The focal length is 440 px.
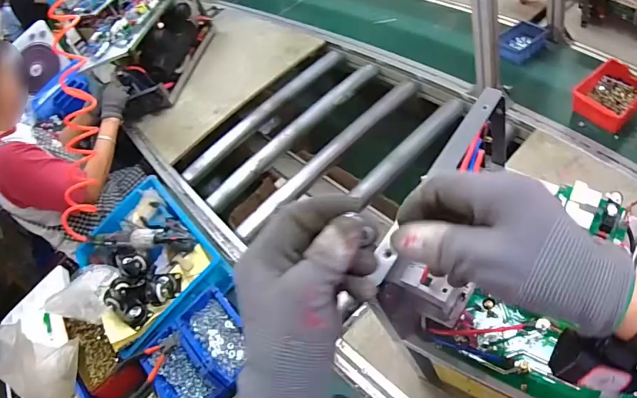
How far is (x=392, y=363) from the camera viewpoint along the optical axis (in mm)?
667

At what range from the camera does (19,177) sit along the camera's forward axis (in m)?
0.97

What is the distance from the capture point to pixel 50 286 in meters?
0.97

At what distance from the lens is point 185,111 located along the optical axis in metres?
1.34

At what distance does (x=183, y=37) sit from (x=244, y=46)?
0.23m

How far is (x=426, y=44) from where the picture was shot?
1199 mm

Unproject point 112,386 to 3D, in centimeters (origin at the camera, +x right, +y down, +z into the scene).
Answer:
(-42.2, 35.5, 73.9)

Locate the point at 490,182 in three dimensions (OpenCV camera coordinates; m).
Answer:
(0.096, -0.010, 0.233)

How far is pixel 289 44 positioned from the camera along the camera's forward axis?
1404mm

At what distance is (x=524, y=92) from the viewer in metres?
0.98

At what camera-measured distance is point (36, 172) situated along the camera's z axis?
96.8cm

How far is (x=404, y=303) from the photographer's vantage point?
1.415 ft

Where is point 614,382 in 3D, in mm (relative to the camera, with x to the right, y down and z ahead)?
(190, 121, 220)

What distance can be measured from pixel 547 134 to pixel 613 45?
457 mm
